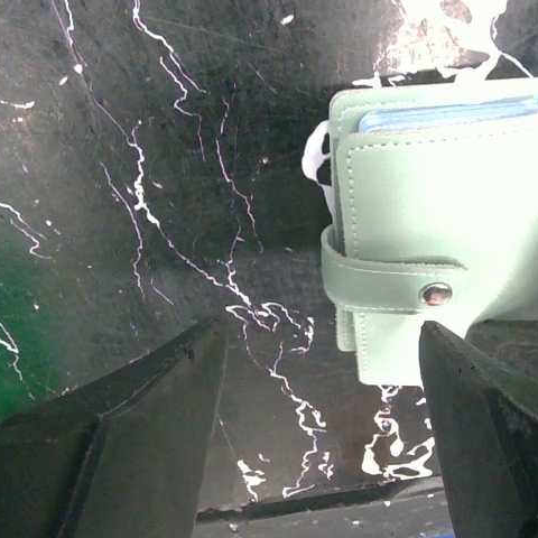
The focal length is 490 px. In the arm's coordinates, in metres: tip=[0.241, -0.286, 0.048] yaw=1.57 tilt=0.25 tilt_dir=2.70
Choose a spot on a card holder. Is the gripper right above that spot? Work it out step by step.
Card holder: pixel (460, 191)
Going straight down, the gripper lands at: (311, 273)
Error right in the image ≈ 0.038 m
Error up in the image ≈ 0.044 m
Image right, in the arm's axes = (cos(yaw), sin(yaw)) = (cos(1.57), sin(1.57)) = (0.001, 1.000)
Image up, in the arm's axes = (-sin(yaw), cos(yaw)) = (-1.000, 0.001)
Move = error right × image right + error up × image up = 0.038 × (0.001, 1.000) + 0.044 × (-1.000, 0.001) = (-0.044, 0.038) m
Target = tip + move = (0.241, -0.286) + (-0.044, 0.038) = (0.197, -0.248) m
Length of the move = √((-0.044)² + 0.038²) = 0.058 m
Lined up (within 0.02 m)? 0.058 ≥ 0.02, so no
